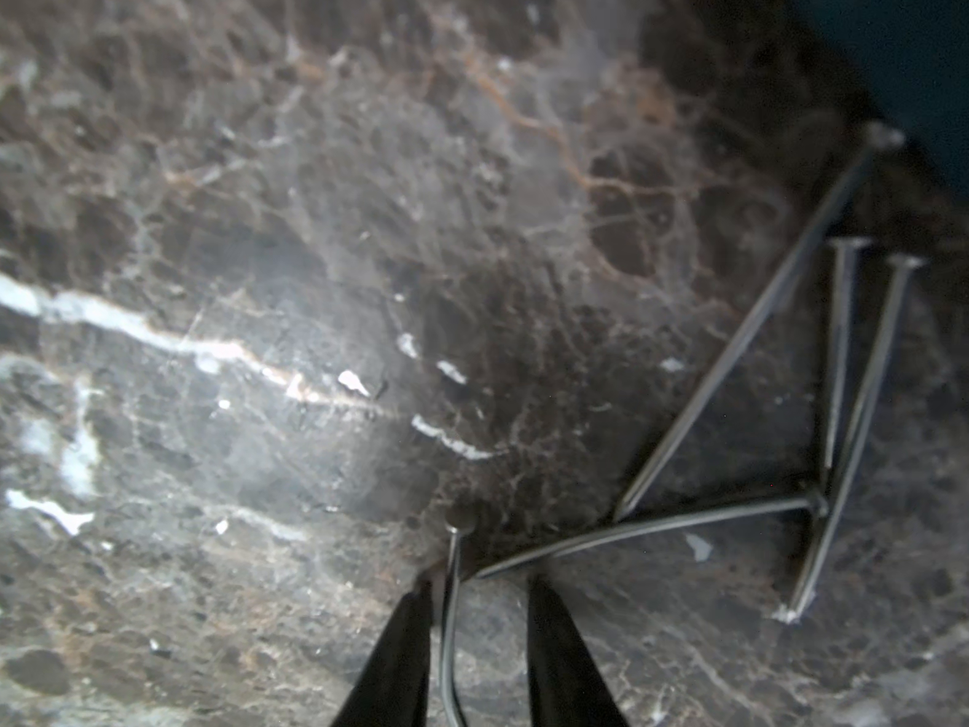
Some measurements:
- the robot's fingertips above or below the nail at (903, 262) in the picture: below
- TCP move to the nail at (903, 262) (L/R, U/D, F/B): right 72mm, then up 72mm, then forward 8mm
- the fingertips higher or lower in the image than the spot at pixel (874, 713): higher
